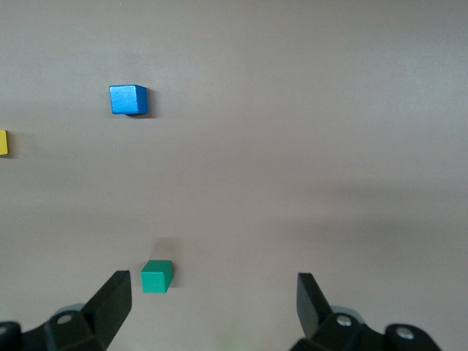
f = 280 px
Question: With a gradient filter shading the lower part of the frame, which of the small green cube seen at 156,273 or the blue block seen at 129,99 receives heavier shading?
Answer: the small green cube

Question: Would it be wrong to say the blue block seen at 129,99 is in the left half of the picture?
Answer: no

